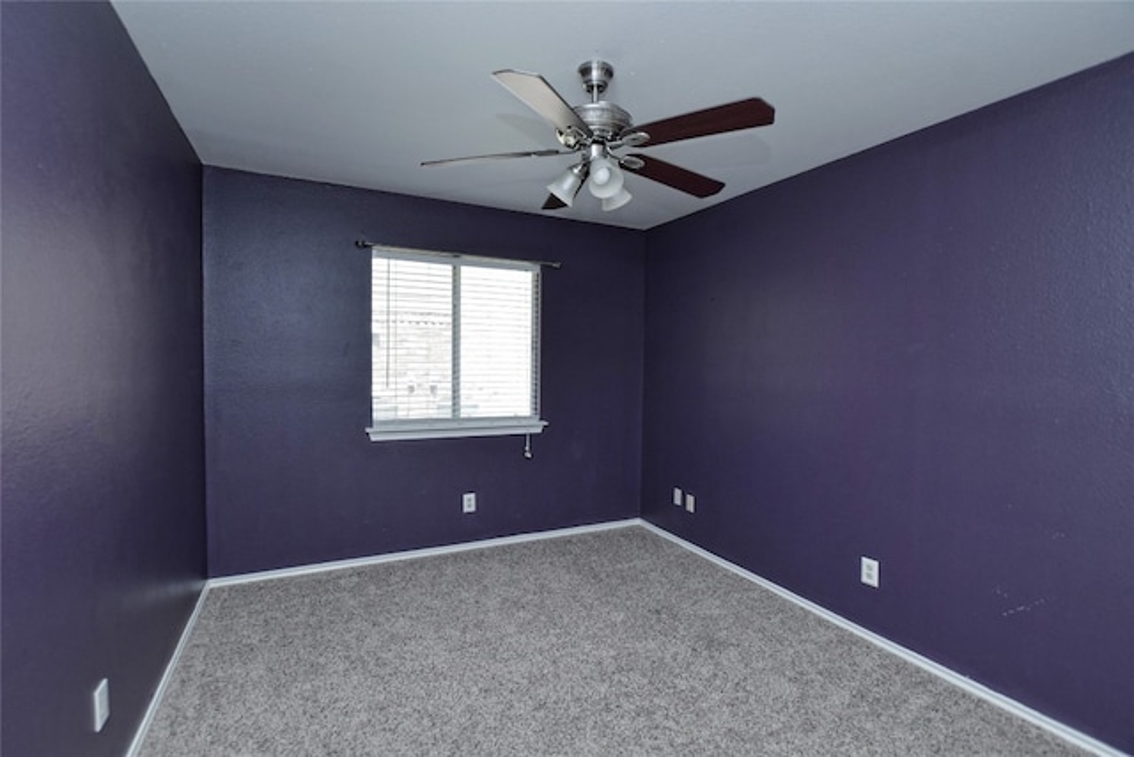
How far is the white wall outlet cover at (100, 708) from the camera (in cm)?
151.6
